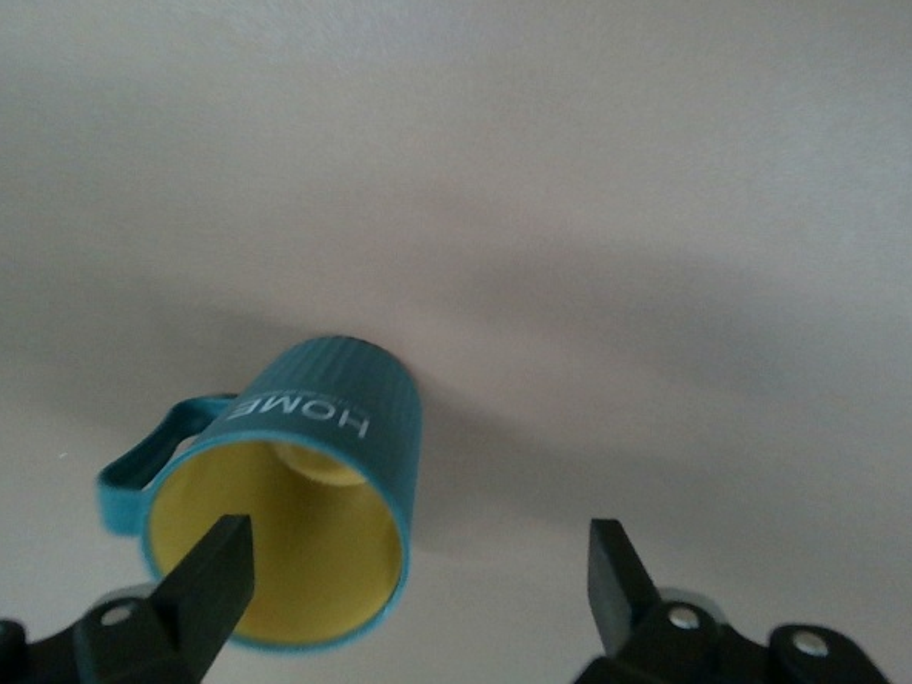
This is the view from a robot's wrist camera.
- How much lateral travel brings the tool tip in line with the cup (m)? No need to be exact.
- 0.03 m left, roughly.
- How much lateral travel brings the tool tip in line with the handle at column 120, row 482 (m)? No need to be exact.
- 0.10 m left, roughly.
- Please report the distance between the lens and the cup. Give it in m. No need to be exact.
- Roughly 0.19 m from the viewpoint.
